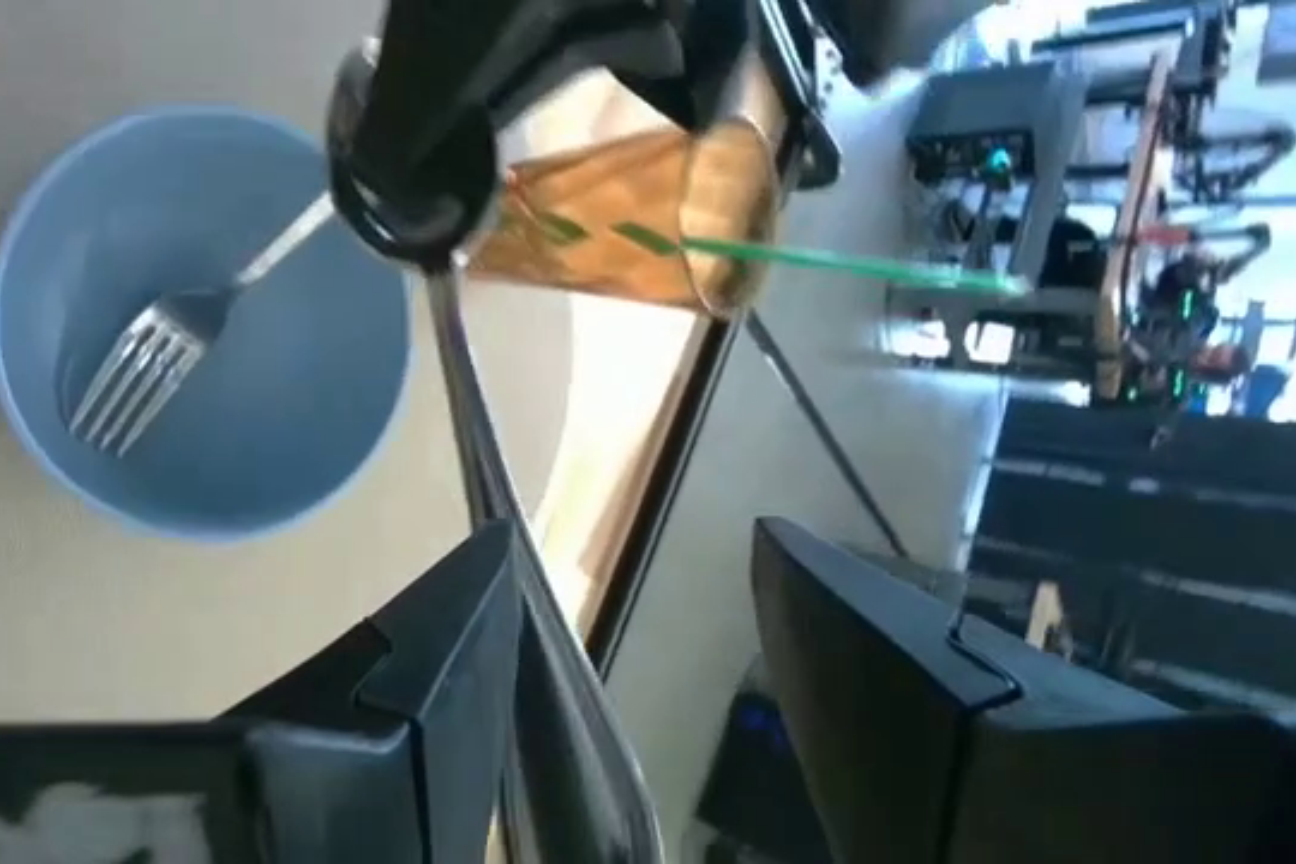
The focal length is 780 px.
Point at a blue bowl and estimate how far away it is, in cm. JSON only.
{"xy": [164, 200], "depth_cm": 28.3}
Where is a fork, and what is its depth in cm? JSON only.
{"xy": [164, 339], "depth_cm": 30.1}
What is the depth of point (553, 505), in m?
0.532
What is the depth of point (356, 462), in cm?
31.8
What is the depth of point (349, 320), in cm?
33.2
